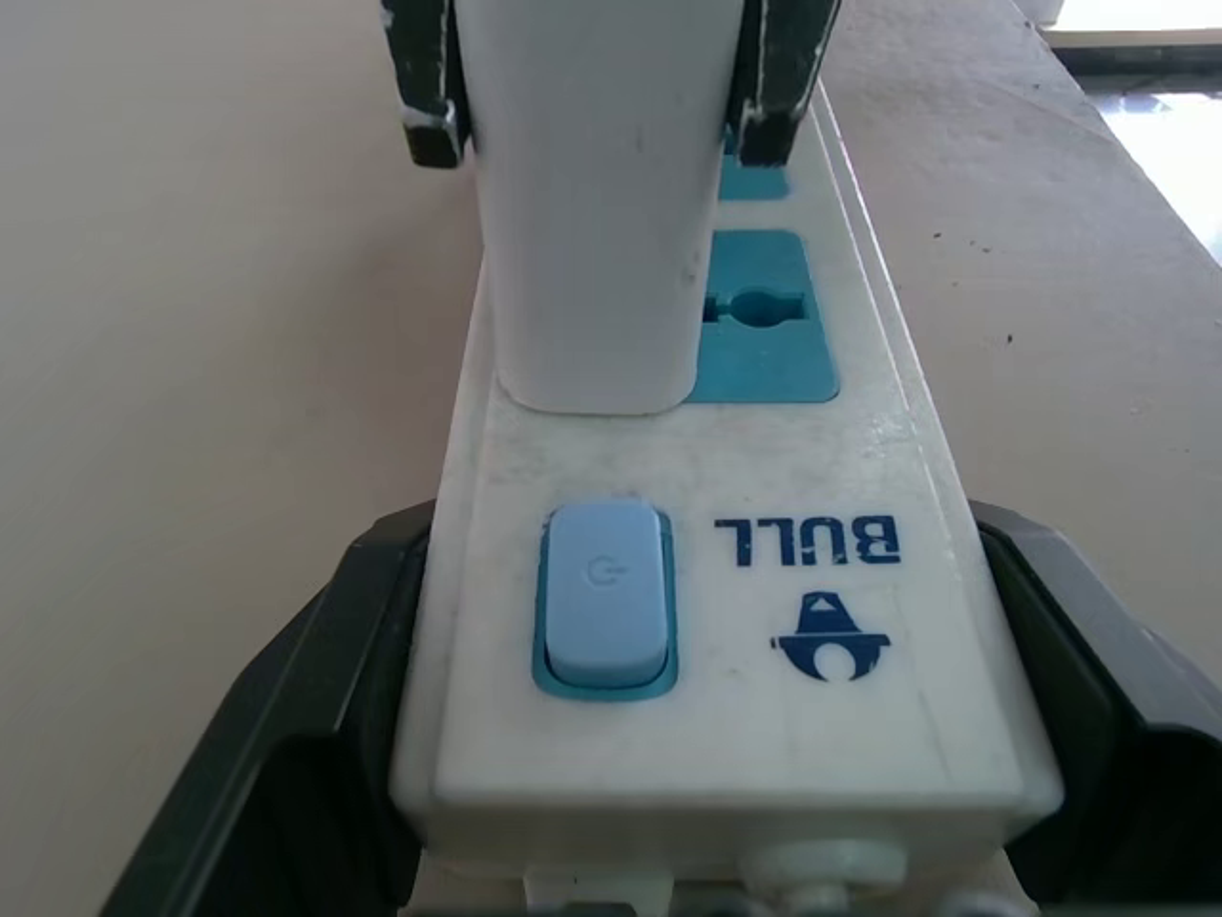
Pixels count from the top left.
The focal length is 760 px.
the blue switch length estimate: 2 cm
the blue switch depth from viewpoint: 7 cm
